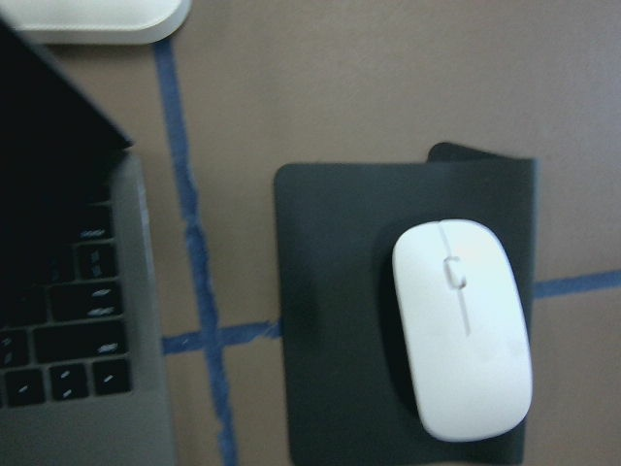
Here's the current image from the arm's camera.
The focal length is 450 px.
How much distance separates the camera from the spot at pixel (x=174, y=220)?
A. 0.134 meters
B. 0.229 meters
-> B
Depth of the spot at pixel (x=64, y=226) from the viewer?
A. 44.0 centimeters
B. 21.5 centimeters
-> B
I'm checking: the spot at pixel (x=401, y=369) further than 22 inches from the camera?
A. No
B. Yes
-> A
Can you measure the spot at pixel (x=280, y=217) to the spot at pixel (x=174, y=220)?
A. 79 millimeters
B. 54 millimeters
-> B
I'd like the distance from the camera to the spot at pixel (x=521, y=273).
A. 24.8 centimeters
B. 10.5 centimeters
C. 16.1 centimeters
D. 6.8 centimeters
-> A
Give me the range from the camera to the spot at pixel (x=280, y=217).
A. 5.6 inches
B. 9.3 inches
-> B
